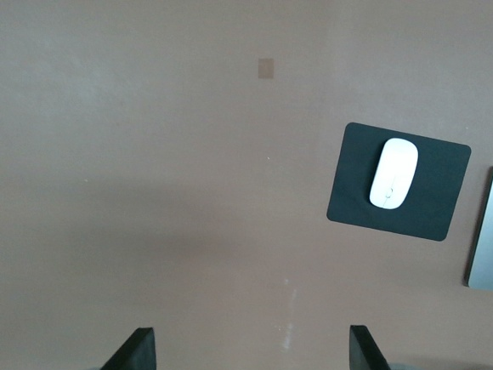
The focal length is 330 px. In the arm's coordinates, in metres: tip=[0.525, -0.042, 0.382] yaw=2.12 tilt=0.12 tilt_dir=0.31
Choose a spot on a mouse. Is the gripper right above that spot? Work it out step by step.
Mouse: at (393, 173)
Spot straight below the gripper: (275, 197)
Gap right in the image ≈ 0.188 m
Gap up in the image ≈ 0.039 m
Image right, in the arm's axes = (cos(yaw), sin(yaw)) = (cos(2.12), sin(2.12)) = (-0.522, 0.853)
Image up, in the arm's axes = (-sin(yaw), cos(yaw)) = (-0.853, -0.522)
Move = gap right · image right + gap up · image up = 0.188 · (-0.522, 0.853) + 0.039 · (-0.853, -0.522) = (-0.131, 0.140) m
Goal = tip + move = (0.525, -0.042) + (-0.131, 0.140) = (0.394, 0.098) m
Length of the move = √((-0.131)² + 0.140²) = 0.192 m
Lined up (within 0.02 m)? 0.192 ≥ 0.02, so no
